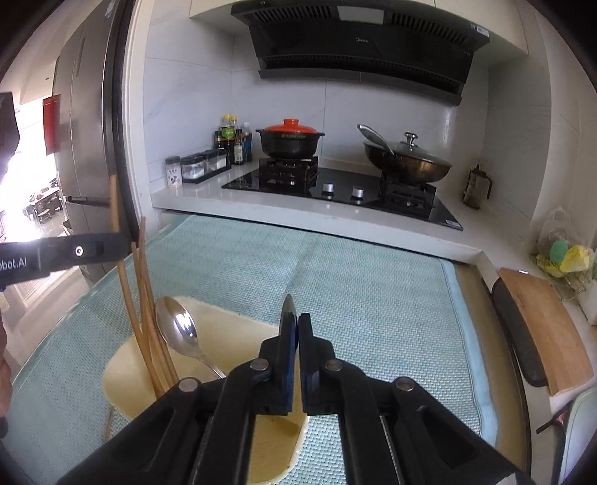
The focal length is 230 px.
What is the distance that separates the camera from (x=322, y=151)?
99.6 cm

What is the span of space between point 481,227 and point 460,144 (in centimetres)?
48.0

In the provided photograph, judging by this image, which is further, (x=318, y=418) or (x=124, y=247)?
(x=318, y=418)

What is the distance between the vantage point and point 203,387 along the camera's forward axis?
0.07m

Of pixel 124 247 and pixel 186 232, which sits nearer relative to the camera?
pixel 124 247

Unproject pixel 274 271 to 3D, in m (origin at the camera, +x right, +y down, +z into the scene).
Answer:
(-0.040, 0.026, 0.450)

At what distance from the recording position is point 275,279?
0.43 m

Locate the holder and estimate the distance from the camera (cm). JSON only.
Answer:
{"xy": [231, 335], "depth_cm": 19.7}

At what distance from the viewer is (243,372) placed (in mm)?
73

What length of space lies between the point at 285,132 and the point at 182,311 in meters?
0.67

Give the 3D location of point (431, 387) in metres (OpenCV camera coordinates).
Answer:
(0.192, 0.182, 0.243)

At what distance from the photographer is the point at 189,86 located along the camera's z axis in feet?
2.12

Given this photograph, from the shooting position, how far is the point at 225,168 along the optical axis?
91.2 cm

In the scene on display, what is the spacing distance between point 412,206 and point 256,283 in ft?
1.77

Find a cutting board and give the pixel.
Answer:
[545,328]

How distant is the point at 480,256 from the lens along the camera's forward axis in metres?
0.45

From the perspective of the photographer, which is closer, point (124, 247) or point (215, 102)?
point (124, 247)

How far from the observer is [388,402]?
0.207 ft

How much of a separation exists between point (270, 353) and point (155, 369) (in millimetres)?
140
